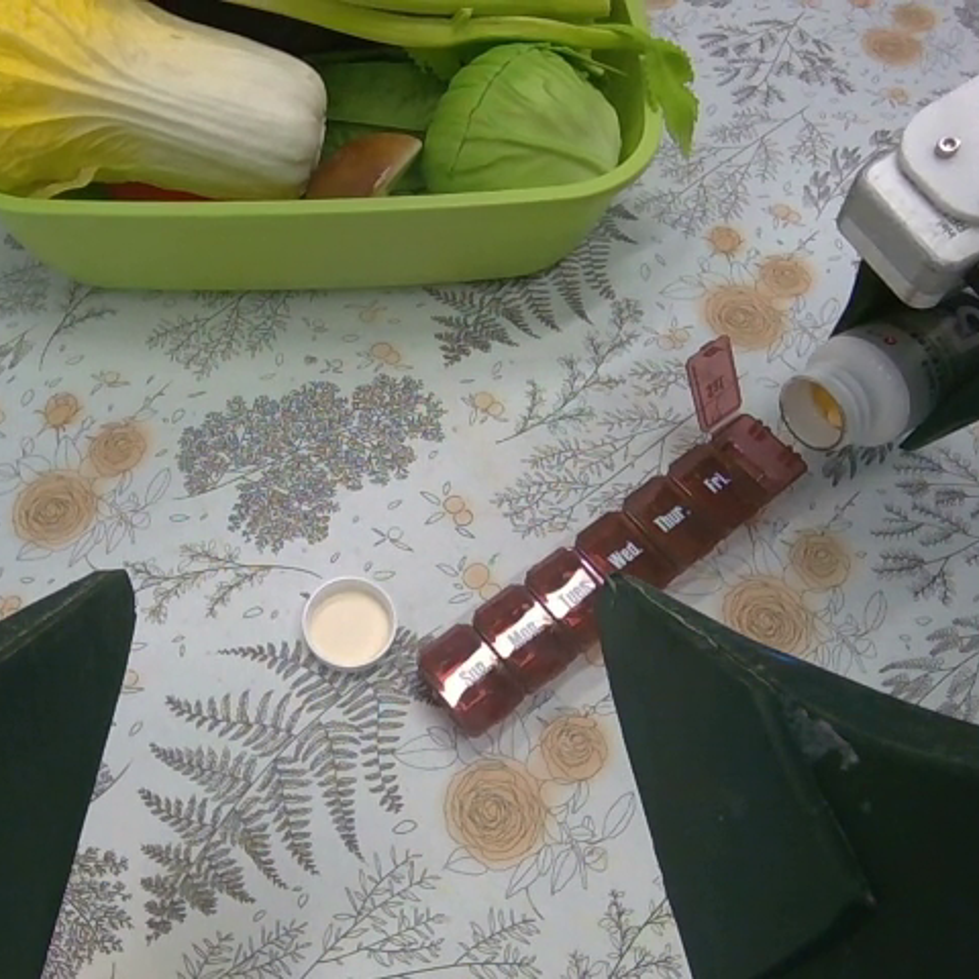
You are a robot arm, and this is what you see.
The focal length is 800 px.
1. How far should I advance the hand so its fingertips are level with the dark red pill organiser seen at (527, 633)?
About 8.1 centimetres along the axis.
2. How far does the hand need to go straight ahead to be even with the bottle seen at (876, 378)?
Around 16.0 centimetres forward.
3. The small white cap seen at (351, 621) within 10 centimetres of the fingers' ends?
Nope.
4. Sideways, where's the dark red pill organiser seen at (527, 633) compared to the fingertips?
Looks like 6.2 centimetres right.
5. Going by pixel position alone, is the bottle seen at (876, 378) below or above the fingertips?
In the shot, the bottle seen at (876, 378) is above the fingertips.
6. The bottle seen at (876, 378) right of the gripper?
Yep.
